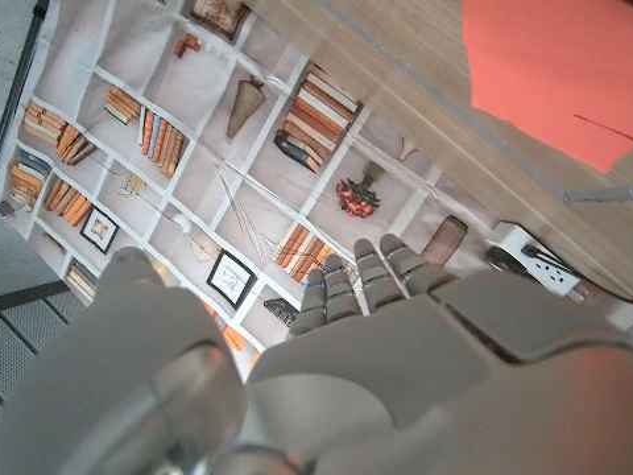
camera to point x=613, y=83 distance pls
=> It's about 183 mm away.
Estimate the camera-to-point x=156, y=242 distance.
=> Estimated at 748 mm.
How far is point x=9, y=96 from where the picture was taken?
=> It's roughly 853 mm from the lens.
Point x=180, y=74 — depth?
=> Maybe 701 mm.
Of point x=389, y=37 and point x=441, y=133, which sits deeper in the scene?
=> Point x=441, y=133 is more distant.
